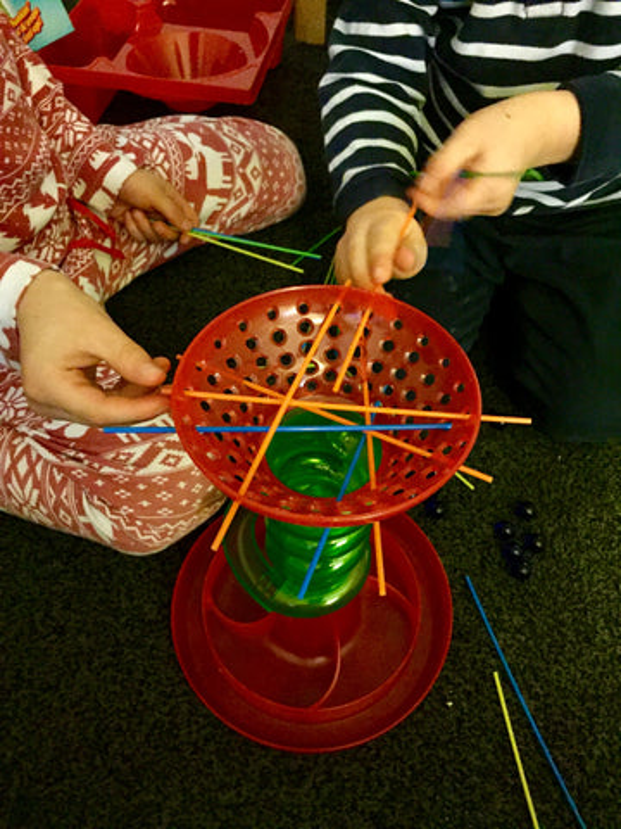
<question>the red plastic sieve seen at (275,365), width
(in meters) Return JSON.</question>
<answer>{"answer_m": 0.167}</answer>
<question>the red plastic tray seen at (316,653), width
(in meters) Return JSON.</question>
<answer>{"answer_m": 0.173}</answer>
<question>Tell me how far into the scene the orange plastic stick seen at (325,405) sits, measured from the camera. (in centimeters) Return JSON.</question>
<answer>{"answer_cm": 50.4}</answer>
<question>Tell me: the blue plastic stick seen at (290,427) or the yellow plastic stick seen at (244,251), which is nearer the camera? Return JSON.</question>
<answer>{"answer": "blue plastic stick"}</answer>
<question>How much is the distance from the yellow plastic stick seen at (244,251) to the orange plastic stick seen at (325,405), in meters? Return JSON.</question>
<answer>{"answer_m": 0.211}</answer>
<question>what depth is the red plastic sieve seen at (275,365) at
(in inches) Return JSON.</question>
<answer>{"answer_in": 23.8}</answer>
